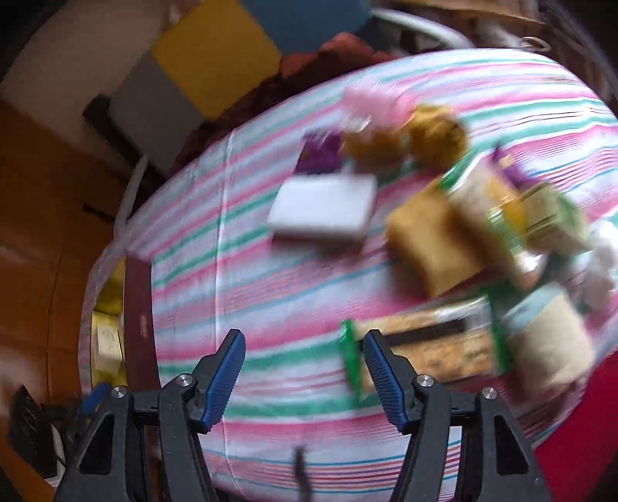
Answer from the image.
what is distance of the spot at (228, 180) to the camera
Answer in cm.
roughly 33 cm
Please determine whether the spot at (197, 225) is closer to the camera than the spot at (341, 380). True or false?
false
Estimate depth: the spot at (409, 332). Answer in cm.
roughly 15 cm
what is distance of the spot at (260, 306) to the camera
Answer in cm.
roughly 23 cm
